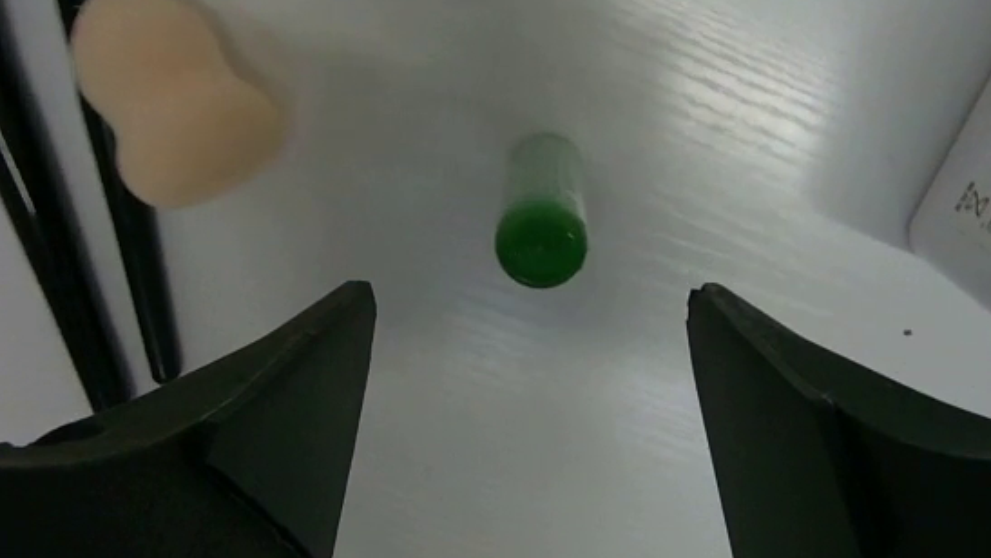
Question: A vertical partition drawn in the image halfway between the upright green tube at column 540, row 212 and the peach sponge at column 174, row 96 splits the picture in two. Which part holds the peach sponge at column 174, row 96: left or right?
a. left
b. right
Answer: a

Question: Listing them left to right as the camera sees them, which should I name first, the peach sponge at column 174, row 96 or the upright green tube at column 540, row 212?
a. the peach sponge
b. the upright green tube
Answer: a

